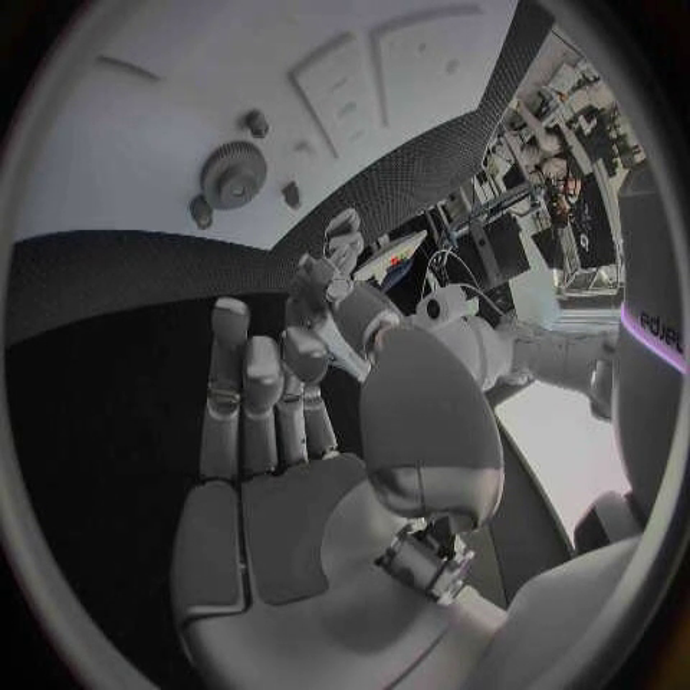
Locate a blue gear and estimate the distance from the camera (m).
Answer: Not visible.
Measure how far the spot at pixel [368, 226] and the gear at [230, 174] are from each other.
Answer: Approx. 0.400 meters.
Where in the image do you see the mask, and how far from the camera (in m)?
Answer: Not in frame.
